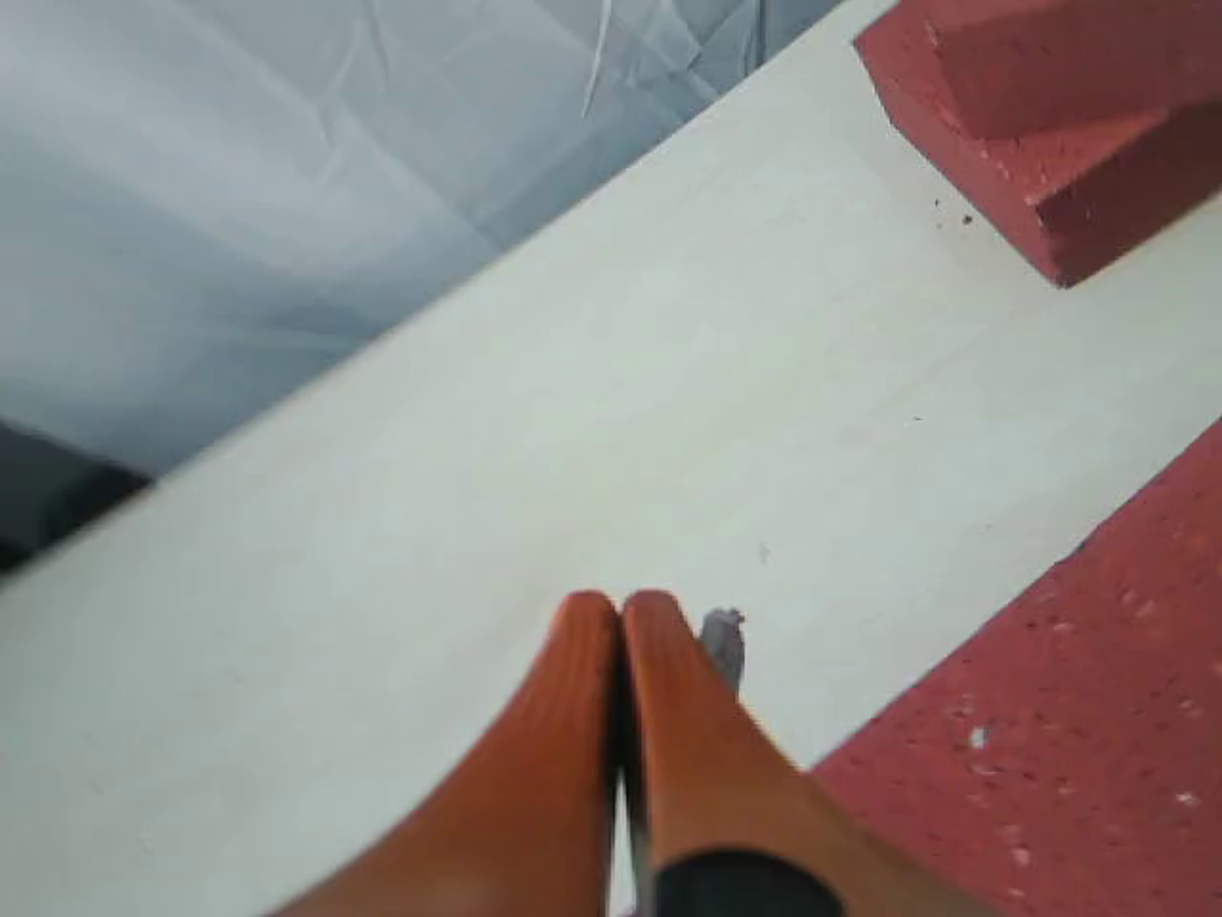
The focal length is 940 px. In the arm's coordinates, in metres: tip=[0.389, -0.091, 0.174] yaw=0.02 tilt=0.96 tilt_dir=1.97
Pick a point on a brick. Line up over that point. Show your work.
Brick: at (1075, 195)
Spot straight below the gripper: (926, 823)
Error right in the picture ≈ 0.079 m
Error up in the picture ≈ 0.172 m
Picture right, in the arm's axes = (cos(yaw), sin(yaw)) = (cos(0.02), sin(0.02)) = (1.000, 0.020)
Picture up, in the arm's axes = (-sin(yaw), cos(yaw)) = (-0.020, 1.000)
Move = error right * picture right + error up * picture up = 0.079 * (1.000, 0.020) + 0.172 * (-0.020, 1.000) = (0.076, 0.174) m
Goal = tip + move = (0.389, -0.091) + (0.076, 0.174) = (0.465, 0.083) m
Length of the move = sqrt(0.076^2 + 0.174^2) = 0.190 m
Lined up before the move (within 0.02 m)? 0.190 >= 0.02, so no
